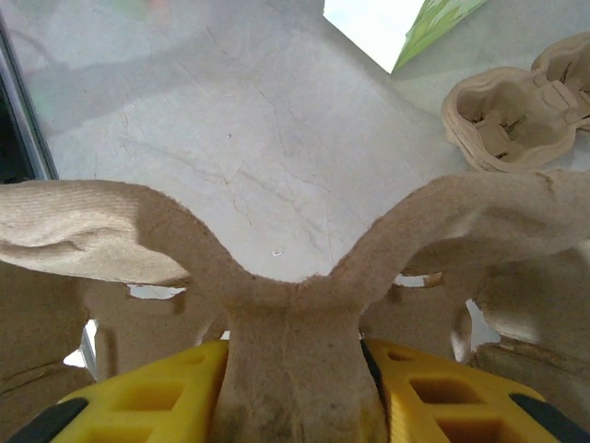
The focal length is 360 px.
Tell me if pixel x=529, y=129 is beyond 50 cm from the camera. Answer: Nope
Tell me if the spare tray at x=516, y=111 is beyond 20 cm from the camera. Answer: Yep
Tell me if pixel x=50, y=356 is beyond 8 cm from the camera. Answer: Yep
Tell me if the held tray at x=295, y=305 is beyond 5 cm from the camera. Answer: Yep
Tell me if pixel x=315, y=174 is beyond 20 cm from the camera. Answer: Yep
